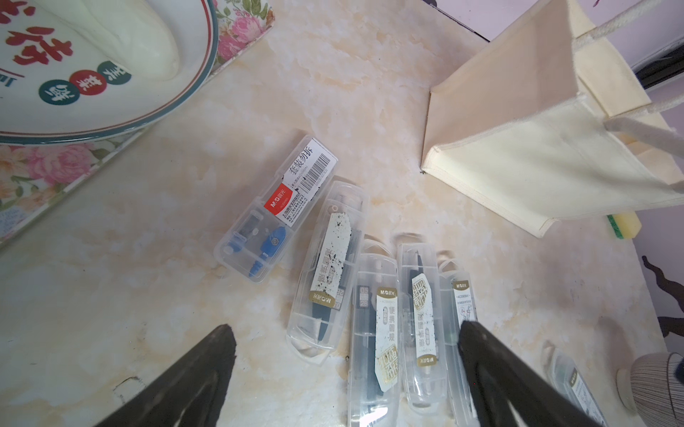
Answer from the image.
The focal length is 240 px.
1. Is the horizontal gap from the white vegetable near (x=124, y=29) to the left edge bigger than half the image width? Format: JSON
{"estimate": "no"}
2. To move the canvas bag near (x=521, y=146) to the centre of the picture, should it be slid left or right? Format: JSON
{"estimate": "left"}
